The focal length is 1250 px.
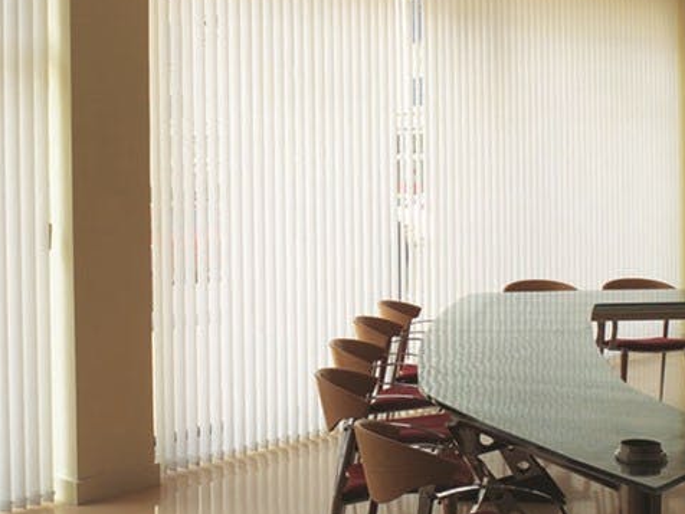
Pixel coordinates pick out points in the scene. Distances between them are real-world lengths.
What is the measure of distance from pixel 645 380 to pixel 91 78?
524 centimetres

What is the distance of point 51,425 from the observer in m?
6.08

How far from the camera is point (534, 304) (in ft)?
22.3

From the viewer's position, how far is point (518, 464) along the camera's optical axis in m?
5.42

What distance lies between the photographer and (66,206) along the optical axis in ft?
19.6

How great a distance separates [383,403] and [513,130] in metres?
3.88

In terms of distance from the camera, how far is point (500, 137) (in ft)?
29.7

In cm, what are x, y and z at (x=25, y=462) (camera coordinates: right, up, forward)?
(-151, -98, 594)

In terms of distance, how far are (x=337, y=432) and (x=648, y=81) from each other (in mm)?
4955

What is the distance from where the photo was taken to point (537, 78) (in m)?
9.47

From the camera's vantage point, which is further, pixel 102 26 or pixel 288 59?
pixel 288 59

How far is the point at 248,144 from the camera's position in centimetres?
698

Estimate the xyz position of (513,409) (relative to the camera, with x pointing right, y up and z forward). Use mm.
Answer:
(508, -455, 3802)

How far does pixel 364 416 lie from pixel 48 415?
221cm

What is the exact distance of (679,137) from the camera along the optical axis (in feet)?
37.3

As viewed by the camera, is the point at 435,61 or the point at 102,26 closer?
the point at 102,26

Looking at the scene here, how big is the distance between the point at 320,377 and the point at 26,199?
6.66 ft

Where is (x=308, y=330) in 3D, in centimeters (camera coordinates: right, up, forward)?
(-20, -43, 740)

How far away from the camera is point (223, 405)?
270 inches

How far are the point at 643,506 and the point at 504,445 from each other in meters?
1.39

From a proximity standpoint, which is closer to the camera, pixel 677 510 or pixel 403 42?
pixel 677 510
